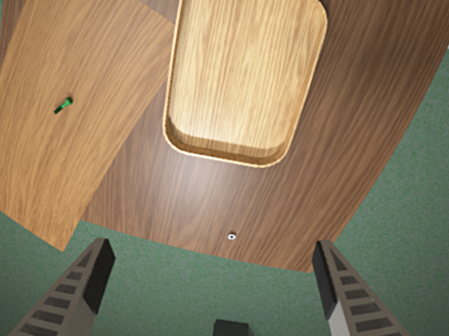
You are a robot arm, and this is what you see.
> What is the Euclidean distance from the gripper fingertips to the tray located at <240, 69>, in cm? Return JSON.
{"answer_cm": 31.8}
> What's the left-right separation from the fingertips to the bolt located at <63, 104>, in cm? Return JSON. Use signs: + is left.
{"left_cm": 26.3}
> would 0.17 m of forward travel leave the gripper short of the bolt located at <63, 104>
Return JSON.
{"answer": true}
